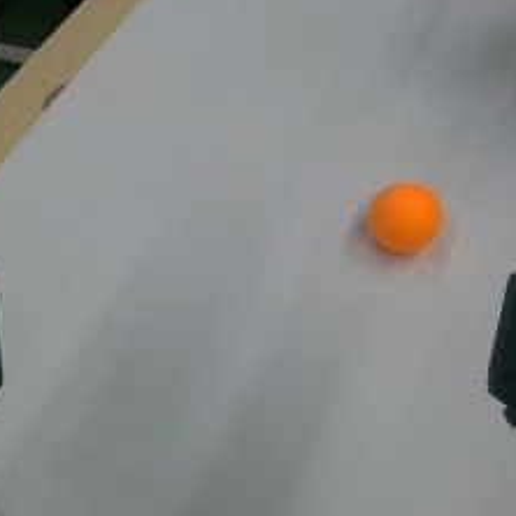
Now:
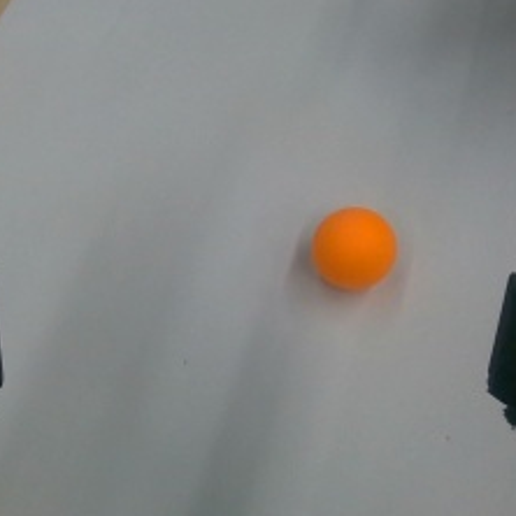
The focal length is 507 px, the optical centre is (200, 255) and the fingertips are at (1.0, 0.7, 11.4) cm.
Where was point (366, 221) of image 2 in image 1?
[417, 195]
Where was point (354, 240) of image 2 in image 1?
[406, 210]
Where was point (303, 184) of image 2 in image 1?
[364, 173]
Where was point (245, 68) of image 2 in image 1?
[320, 79]
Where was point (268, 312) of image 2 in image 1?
[321, 278]
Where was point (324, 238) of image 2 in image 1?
[380, 207]
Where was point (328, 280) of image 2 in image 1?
[381, 243]
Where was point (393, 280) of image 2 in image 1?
[438, 248]
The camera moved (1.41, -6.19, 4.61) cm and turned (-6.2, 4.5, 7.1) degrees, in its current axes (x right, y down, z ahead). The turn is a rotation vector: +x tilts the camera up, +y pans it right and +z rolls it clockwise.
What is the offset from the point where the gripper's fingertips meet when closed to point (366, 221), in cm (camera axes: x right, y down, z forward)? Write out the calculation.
In image 1: (417, 195)
Lens distortion: small
Without the rotation = (417, 195) rotated by (6.2, -4.5, -7.1) degrees = (363, 117)
Shift in y = 117 - 221 = -104 px
Pixels from centre = 117 - 255 = -138 px
Depth = (focal length * move down - pixels from centre * move ahead) / shift = (507 * (-6.19) - (-138) * 4.61) / (-104) = (-3138.33 - (-636.18)) / (-104) = -2502.15 / (-104) = 24.1 cm
Right of the camera = (x - centre x) * depth / focal length = (366 - 200) * 24.1 / 507 = 7.9 cm
Down from the camera = (y - centre y) * depth / focal length = (221 - 255) * 24.1 / 507 = -1.6 cm
Offset = (right, down, depth) - fingertips = (7.9, -1.6, 24.1) - (1.0, 0.7, 11.4) = (6.9, -2.3, 12.7) cm
Between the fingers? no
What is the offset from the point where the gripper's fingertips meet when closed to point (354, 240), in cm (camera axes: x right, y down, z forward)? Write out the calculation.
In image 1: (406, 210)
Lens distortion: small
Without the rotation = (406, 210) rotated by (6.2, -4.5, -7.1) degrees = (354, 133)
Shift in y = 133 - 240 = -107 px
Pixels from centre = 133 - 255 = -122 px
Depth = (focal length * move down - pixels from centre * move ahead) / shift = (507 * (-6.19) - (-122) * 4.61) / (-107) = (-3138.33 - (-562.42)) / (-107) = -2575.91 / (-107) = 24.1 cm
Right of the camera = (x - centre x) * depth / focal length = (354 - 200) * 24.1 / 507 = 7.3 cm
Down from the camera = (y - centre y) * depth / focal length = (240 - 255) * 24.1 / 507 = -0.7 cm
Offset = (right, down, depth) - fingertips = (7.3, -0.7, 24.1) - (1.0, 0.7, 11.4) = (6.3, -1.4, 12.7) cm
Between the fingers? no
